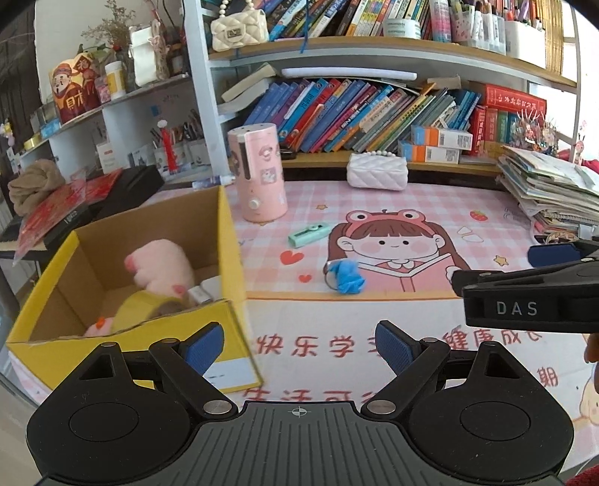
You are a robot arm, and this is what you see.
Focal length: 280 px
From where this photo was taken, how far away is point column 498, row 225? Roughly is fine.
0.41 meters
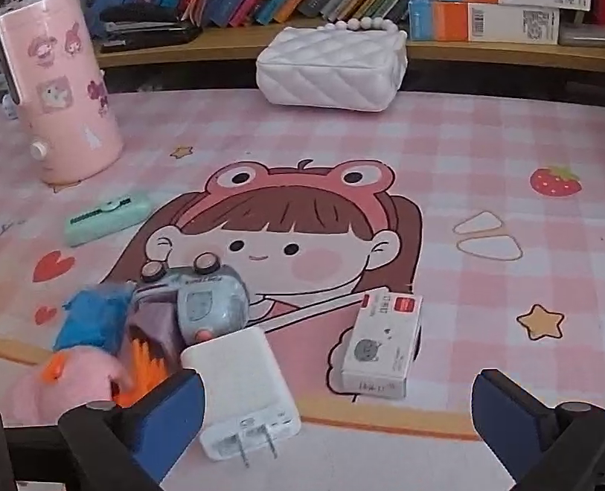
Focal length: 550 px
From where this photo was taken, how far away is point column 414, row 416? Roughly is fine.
0.24 meters
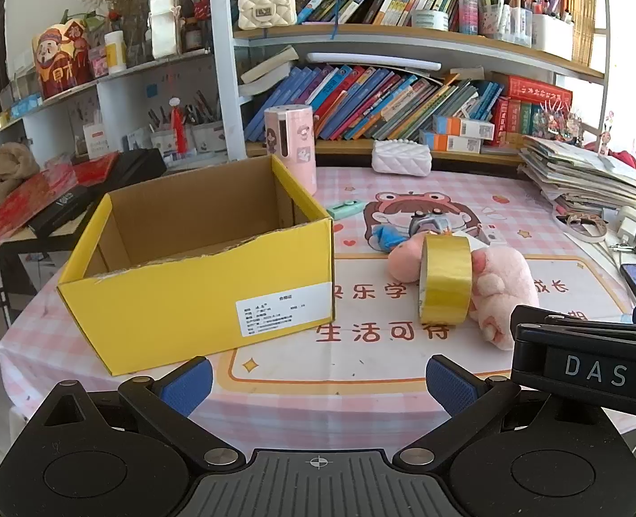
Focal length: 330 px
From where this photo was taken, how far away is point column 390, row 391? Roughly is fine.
0.26 meters
